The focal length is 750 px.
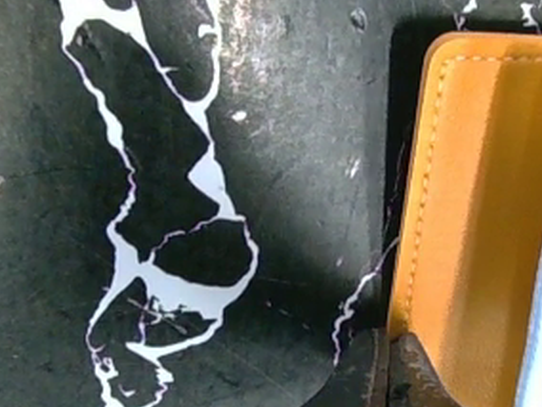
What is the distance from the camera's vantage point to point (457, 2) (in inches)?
5.12

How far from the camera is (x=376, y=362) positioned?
0.12 metres

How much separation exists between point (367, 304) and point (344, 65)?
0.153 ft

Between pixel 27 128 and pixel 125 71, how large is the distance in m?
0.02

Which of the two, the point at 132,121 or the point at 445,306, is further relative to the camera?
the point at 445,306

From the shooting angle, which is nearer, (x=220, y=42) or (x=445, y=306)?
(x=220, y=42)

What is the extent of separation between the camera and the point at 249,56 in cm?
12.5

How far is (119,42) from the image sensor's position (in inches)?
4.75

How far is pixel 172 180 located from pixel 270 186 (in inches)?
0.65

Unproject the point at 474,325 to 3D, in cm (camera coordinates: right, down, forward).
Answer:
(4.2, 2.5, 14.8)

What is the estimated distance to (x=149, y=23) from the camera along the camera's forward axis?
121 millimetres

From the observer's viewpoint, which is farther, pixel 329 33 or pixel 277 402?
pixel 277 402

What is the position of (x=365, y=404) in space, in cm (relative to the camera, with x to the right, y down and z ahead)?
(1.3, 2.8, 10.0)

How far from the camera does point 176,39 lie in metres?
0.12

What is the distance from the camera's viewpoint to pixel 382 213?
14.0 cm

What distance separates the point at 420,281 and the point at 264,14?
58 millimetres

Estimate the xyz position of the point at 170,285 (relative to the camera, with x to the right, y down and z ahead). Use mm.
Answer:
(-17, 15, 135)

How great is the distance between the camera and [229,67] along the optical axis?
0.12 m

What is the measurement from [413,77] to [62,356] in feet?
0.26

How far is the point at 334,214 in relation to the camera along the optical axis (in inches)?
5.42
